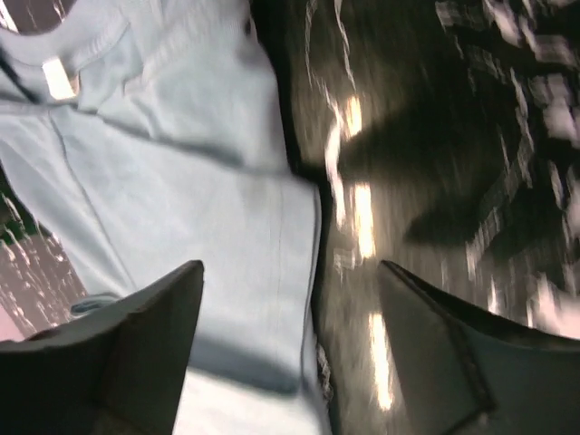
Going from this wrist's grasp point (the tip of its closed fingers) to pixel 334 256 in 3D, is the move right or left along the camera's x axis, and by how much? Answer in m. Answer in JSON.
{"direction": "right", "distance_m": 0.023}

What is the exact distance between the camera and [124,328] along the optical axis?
8.1 cm

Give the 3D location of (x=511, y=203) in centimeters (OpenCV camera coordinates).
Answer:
(7.8, -0.6, 12.6)

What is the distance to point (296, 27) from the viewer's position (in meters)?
0.136

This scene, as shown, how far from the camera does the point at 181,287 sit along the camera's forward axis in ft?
0.397

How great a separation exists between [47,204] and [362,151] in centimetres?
27.4

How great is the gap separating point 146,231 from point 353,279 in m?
0.158

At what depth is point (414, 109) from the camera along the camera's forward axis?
0.420 ft

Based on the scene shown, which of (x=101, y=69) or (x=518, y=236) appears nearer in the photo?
(x=518, y=236)

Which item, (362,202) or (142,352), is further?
(362,202)

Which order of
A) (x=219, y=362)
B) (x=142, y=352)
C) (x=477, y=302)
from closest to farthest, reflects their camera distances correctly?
1. (x=142, y=352)
2. (x=477, y=302)
3. (x=219, y=362)

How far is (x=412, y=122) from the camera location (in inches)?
5.14

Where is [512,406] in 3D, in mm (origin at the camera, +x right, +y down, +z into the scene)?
(38, 32, 62)

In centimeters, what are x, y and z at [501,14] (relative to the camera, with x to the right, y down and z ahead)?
(6.1, -6.1, 10.3)

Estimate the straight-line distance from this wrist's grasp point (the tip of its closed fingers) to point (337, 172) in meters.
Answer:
0.047

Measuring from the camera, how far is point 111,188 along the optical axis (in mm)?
252

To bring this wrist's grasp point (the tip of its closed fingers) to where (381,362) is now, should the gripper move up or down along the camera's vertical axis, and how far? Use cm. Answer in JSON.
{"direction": "down", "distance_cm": 6.0}

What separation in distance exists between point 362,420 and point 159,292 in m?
0.194

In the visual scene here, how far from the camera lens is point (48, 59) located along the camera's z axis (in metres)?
0.223

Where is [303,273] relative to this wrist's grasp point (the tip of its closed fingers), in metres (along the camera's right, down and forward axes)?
(0.007, 0.008, 0.038)

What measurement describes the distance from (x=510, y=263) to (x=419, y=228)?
0.036m

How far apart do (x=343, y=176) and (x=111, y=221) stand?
199 mm

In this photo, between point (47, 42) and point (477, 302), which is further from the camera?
point (47, 42)

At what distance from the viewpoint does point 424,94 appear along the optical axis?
12.4 cm

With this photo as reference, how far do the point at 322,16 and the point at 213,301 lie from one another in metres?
0.189

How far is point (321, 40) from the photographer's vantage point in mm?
134

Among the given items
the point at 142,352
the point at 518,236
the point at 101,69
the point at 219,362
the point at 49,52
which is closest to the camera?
the point at 142,352
